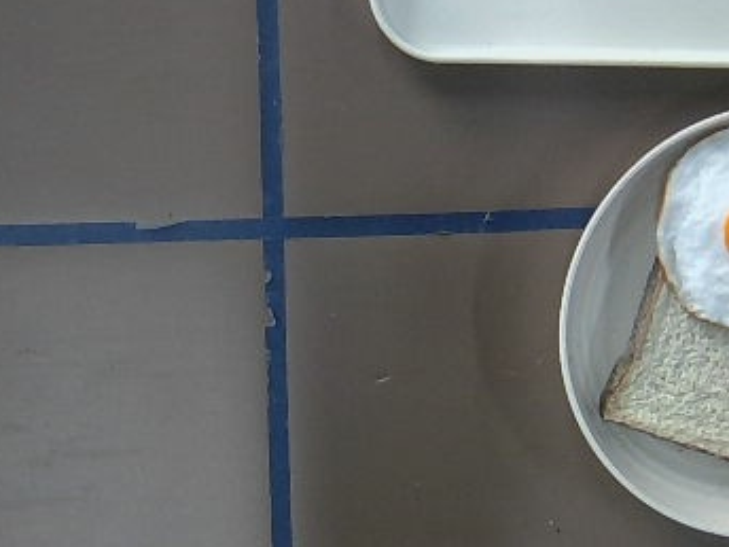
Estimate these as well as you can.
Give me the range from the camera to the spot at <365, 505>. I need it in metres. Approx. 0.475 m.
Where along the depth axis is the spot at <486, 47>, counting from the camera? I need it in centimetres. Approx. 46.9 cm.
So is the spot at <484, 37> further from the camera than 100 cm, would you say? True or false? False.
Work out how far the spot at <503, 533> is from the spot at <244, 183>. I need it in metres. Approx. 0.212 m.
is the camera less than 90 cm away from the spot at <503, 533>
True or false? True.
